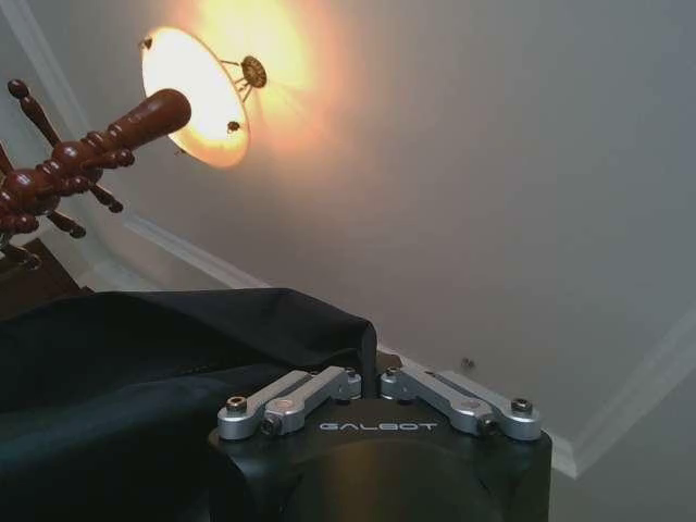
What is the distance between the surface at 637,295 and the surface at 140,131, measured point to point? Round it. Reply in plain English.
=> I get 1.7 m.
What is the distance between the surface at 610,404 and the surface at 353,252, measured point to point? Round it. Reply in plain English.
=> I get 1.4 m.
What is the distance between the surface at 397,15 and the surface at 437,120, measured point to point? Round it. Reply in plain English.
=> I get 0.4 m.
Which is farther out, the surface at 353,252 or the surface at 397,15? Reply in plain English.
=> That's the surface at 353,252.
